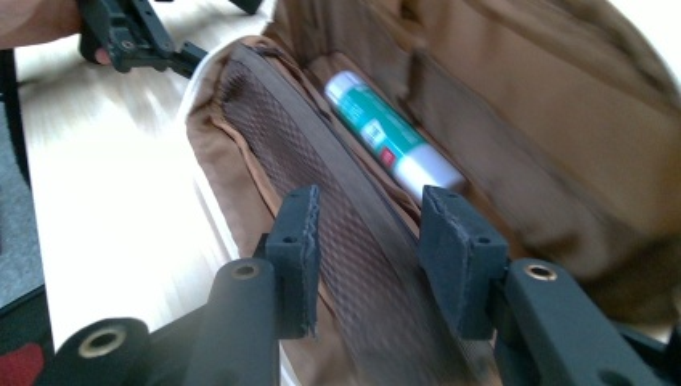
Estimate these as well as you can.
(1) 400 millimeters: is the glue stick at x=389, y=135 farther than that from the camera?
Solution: Nope
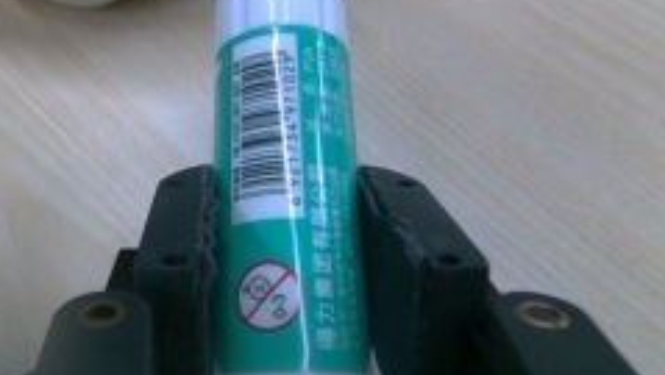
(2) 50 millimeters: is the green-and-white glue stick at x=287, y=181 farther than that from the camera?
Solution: Yep
